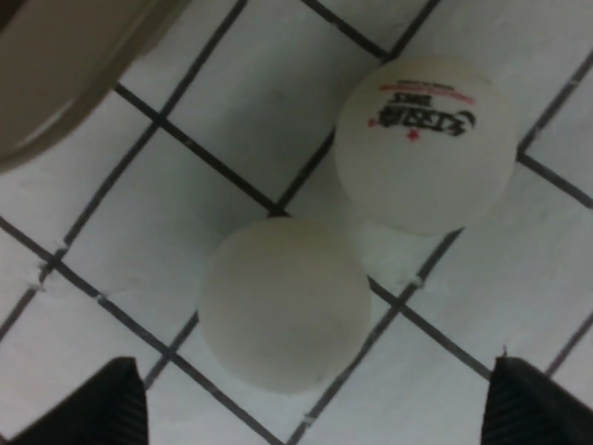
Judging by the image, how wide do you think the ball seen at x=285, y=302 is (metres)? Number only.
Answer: 0.039
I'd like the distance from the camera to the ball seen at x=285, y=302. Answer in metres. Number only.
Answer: 0.138
